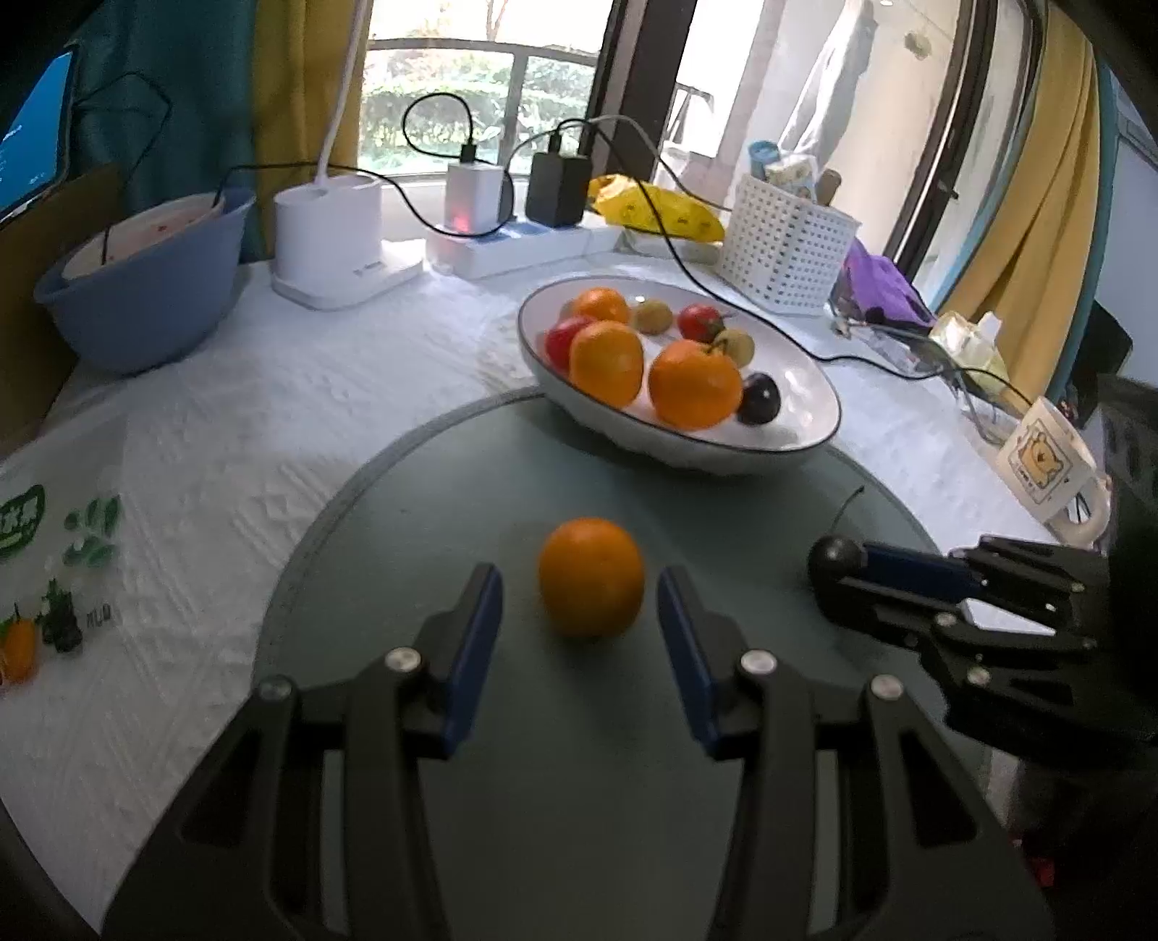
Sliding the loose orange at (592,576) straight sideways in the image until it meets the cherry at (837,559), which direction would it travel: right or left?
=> right
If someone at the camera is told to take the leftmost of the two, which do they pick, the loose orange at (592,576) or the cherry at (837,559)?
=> the loose orange
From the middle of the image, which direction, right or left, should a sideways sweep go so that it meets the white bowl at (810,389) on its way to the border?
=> right
